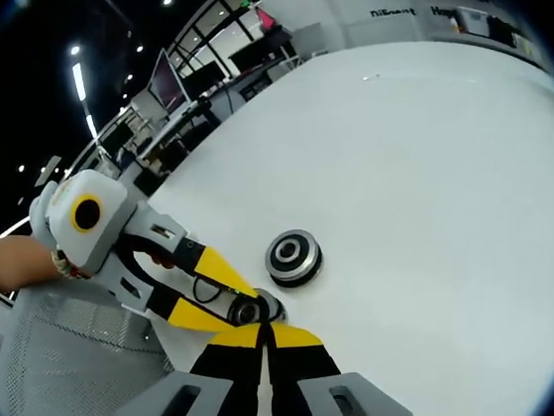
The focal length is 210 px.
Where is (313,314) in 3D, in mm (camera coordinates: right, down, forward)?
(26, 72, 129)

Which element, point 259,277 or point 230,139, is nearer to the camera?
point 259,277

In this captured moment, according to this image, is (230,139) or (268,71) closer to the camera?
(230,139)

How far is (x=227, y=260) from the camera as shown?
204mm

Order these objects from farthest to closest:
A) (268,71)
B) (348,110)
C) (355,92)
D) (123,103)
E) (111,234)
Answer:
(123,103) → (268,71) → (355,92) → (348,110) → (111,234)

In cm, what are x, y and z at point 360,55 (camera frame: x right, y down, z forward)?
(31.1, -56.1, 57.3)

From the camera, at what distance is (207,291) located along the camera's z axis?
18.8cm

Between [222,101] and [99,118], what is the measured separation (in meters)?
3.98

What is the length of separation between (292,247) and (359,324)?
73 mm

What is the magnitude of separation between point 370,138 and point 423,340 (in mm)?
218

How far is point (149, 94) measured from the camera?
13.054 ft

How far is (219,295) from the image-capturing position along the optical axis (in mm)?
178

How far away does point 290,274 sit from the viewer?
0.460 feet

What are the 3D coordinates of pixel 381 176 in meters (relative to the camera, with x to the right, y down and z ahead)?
(0.100, -0.031, 0.182)

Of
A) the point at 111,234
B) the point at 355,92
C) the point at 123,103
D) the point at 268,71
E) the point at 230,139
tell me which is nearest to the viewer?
the point at 111,234

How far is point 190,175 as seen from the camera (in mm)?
441

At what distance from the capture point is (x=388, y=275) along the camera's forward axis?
0.400 feet

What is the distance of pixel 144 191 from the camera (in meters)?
3.19

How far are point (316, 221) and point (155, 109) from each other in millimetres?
5566

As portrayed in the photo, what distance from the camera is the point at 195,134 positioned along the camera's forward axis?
8.236 feet

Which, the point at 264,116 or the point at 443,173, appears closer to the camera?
the point at 443,173

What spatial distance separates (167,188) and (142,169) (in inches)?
133.94

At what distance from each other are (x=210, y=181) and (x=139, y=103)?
5.46 metres
